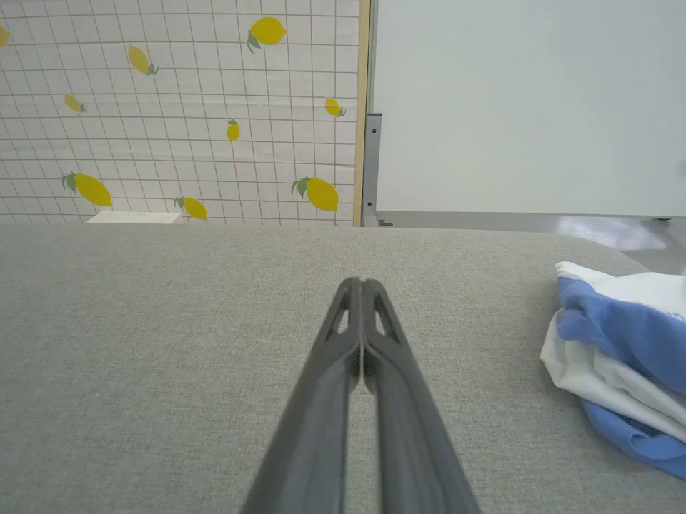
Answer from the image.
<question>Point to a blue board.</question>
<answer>not in this picture</answer>
